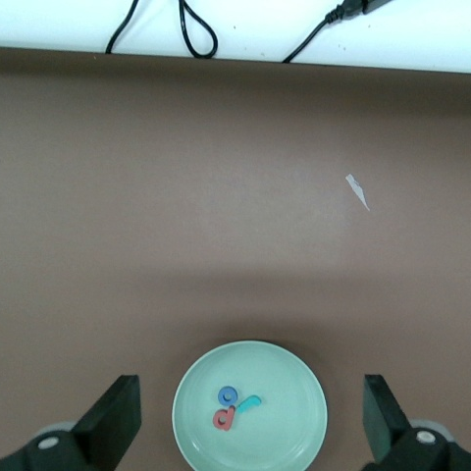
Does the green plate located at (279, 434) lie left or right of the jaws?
right
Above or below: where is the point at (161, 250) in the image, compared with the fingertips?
above
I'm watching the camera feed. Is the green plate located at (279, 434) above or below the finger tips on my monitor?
below
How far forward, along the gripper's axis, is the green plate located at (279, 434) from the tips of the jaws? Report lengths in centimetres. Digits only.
32.0
